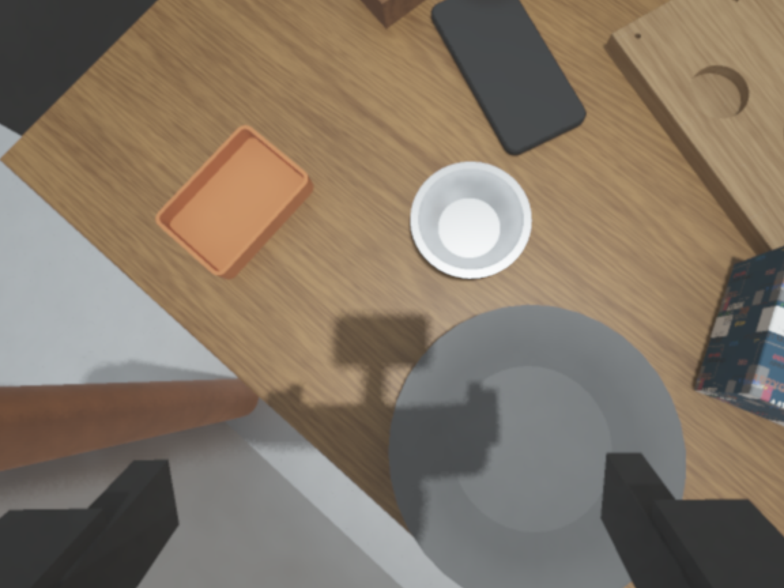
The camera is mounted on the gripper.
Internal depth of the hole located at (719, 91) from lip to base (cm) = 1.0
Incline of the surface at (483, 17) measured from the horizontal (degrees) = 0
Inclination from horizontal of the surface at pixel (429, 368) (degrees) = 23
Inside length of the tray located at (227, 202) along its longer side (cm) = 9.4
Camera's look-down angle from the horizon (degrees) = 79
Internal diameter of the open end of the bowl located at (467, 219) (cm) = 7.3
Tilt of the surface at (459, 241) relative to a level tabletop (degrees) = 0
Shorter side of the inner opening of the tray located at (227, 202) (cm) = 6.4
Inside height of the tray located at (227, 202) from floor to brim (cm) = 1.5
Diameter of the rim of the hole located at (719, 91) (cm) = 4.3
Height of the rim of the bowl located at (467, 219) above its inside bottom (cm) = 2.1
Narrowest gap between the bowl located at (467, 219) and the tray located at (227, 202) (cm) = 8.2
